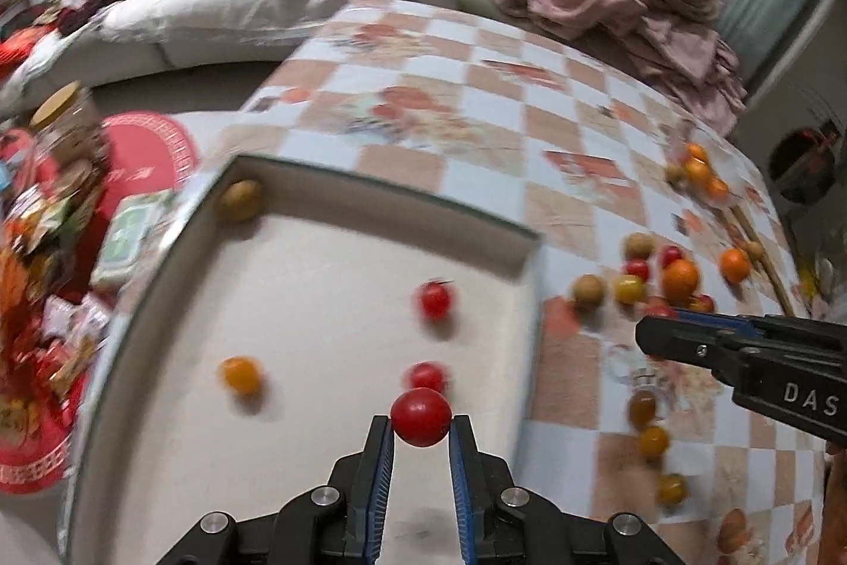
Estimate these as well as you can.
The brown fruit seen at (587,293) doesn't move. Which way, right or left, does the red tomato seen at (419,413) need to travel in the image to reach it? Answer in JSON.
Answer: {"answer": "right"}
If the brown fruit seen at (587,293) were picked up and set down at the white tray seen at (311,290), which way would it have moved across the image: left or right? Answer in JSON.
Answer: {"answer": "left"}
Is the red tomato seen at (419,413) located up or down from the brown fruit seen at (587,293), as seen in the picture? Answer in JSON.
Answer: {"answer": "down"}
